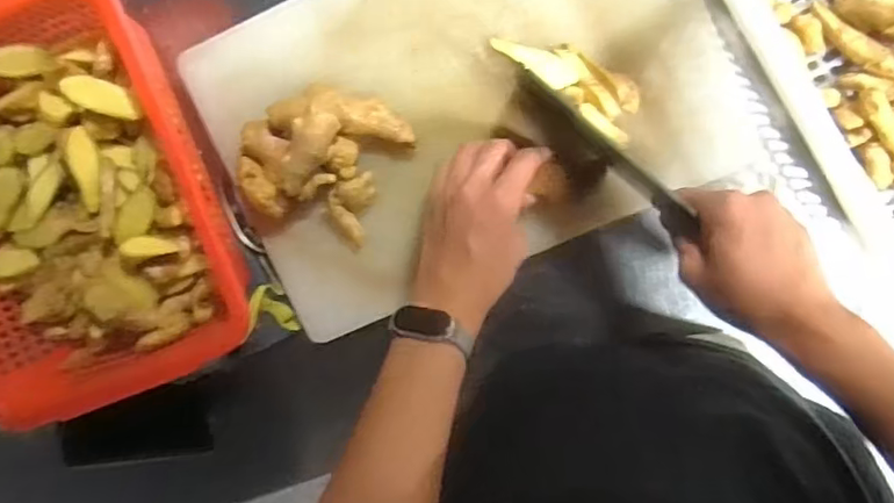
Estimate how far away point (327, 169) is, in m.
0.55
